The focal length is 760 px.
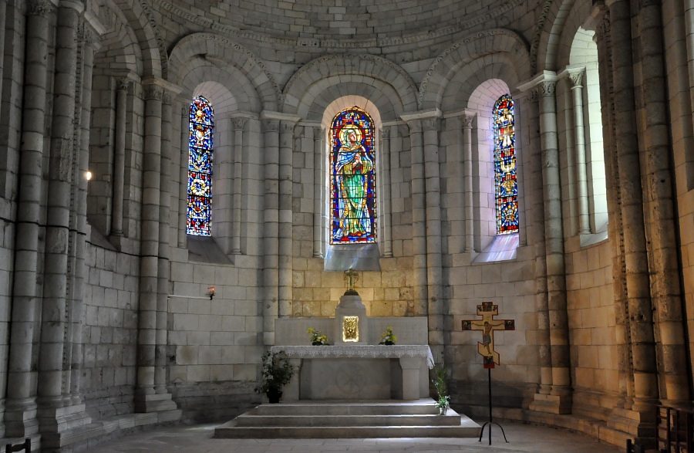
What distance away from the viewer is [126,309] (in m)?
16.5

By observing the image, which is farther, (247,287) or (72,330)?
(247,287)

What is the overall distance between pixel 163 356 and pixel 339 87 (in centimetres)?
839

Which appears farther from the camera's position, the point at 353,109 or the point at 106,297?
the point at 353,109

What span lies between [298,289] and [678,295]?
986cm

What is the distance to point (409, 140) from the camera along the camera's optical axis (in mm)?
19938

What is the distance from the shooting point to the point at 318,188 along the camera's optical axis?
66.0 ft

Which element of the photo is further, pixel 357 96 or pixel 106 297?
pixel 357 96

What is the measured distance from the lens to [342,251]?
20.3 meters

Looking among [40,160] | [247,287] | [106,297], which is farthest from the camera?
[247,287]

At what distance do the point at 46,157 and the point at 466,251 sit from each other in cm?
1013

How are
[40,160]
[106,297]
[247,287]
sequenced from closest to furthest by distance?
[40,160], [106,297], [247,287]

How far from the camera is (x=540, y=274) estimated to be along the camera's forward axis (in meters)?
17.0

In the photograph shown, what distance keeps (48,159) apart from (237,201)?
6636 mm

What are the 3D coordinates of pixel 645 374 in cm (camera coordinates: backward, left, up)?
(-1262, -493, -244)

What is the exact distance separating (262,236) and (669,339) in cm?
1041

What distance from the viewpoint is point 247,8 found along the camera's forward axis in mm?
19859

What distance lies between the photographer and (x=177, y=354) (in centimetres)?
1756

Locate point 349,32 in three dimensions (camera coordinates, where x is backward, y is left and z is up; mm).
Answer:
(-20469, -72, 5202)

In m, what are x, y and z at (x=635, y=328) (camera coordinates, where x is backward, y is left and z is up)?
(-12.77, -4.81, -1.70)

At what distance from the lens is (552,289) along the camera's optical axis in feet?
54.4

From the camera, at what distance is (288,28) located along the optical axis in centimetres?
2025

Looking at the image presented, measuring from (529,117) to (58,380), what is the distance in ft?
37.7
